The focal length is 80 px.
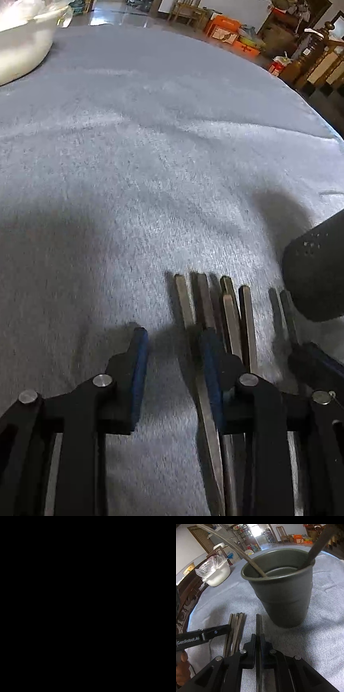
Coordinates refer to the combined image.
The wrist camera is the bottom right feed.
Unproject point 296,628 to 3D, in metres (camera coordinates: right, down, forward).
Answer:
(0.060, 0.032, 0.115)

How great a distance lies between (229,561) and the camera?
121.1cm

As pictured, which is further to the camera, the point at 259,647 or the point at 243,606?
the point at 243,606

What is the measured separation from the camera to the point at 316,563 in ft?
0.636

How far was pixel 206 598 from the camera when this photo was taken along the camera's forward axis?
34.3 centimetres

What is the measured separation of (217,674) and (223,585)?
0.368m

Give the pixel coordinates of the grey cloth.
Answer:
(327, 614)

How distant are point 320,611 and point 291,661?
0.342ft

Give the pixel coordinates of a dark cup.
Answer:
(281,591)

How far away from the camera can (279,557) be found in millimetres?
93

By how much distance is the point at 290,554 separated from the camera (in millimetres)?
81

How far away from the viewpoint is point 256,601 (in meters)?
0.185

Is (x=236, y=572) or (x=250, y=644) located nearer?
(x=250, y=644)

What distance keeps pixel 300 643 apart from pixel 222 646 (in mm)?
154

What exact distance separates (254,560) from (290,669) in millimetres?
136

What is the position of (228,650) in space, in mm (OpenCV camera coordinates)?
(-62, 81, 131)

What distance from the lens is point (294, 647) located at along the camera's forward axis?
0.328 ft

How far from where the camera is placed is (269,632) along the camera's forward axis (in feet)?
0.428

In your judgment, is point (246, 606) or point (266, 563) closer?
point (266, 563)
